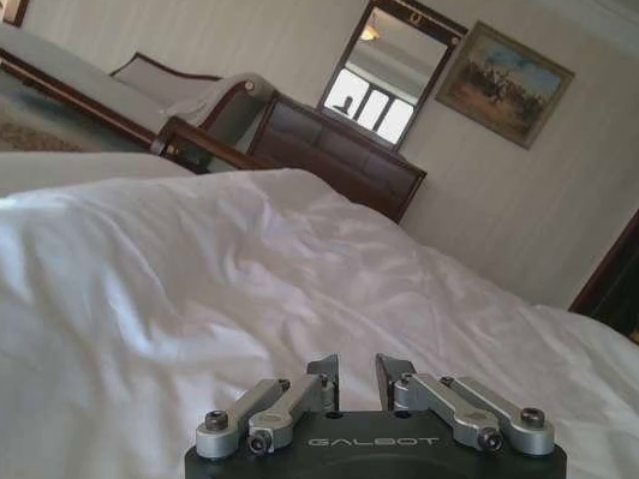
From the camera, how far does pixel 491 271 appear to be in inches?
142.68

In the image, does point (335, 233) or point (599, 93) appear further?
point (599, 93)

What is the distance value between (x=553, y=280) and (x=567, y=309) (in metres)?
0.267

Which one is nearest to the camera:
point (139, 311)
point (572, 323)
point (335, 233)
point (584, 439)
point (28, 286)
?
point (28, 286)

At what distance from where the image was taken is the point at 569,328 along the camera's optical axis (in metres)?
1.548

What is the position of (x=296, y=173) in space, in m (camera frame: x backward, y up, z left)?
(-1.509, 0.206, 0.073)

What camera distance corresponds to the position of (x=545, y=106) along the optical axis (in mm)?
3387

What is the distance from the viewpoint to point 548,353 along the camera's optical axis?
982 mm

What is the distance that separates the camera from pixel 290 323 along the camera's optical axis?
0.471m

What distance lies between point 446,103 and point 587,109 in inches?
39.70

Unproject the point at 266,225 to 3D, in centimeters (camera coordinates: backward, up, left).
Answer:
(-77.9, 2.3, 8.7)

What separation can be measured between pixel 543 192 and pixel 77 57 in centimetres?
354.2

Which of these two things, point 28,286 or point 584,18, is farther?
point 584,18

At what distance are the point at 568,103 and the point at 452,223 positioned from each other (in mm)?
1175

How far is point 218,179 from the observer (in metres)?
0.792

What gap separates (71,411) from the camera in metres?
0.250

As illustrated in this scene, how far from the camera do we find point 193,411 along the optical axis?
0.301 m

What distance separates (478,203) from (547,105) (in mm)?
837

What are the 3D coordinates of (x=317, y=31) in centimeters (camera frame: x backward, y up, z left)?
(-347.9, 149.5, 1.1)

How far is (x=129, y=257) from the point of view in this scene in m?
0.381

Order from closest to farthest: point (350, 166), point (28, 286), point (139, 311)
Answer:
1. point (28, 286)
2. point (139, 311)
3. point (350, 166)

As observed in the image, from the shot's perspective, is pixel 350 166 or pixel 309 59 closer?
pixel 350 166

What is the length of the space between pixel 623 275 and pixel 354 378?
143.52 inches
